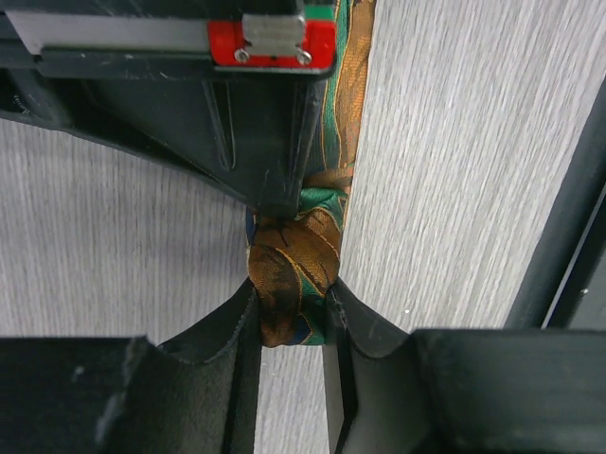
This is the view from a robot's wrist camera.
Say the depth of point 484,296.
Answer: approx. 7.4 in
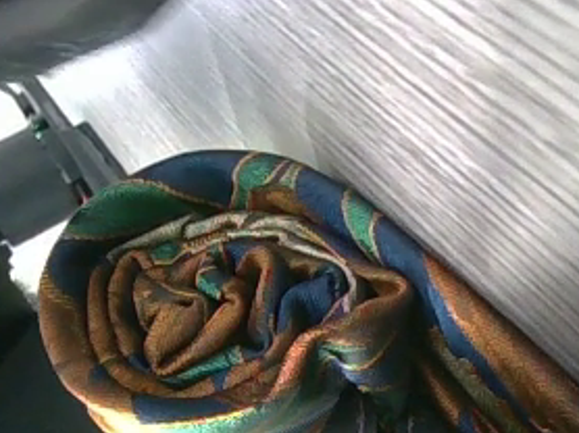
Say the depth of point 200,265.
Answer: approx. 5.6 in
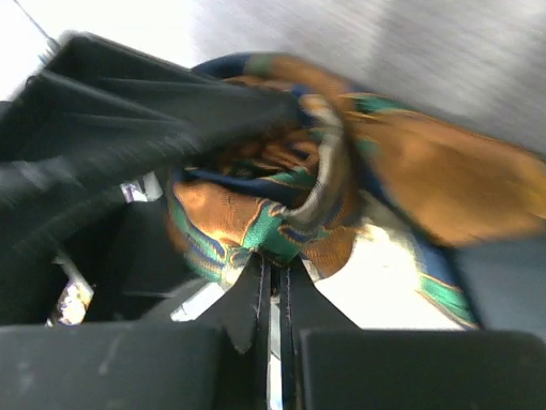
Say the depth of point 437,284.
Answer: approx. 5.1 in
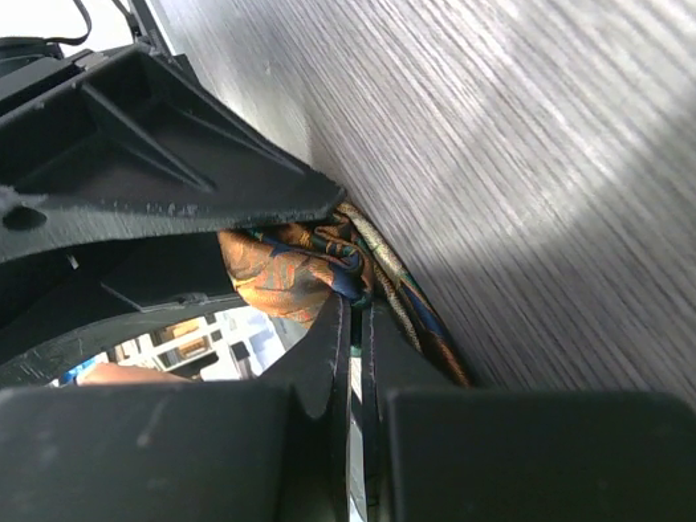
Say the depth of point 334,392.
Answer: approx. 3.2 in
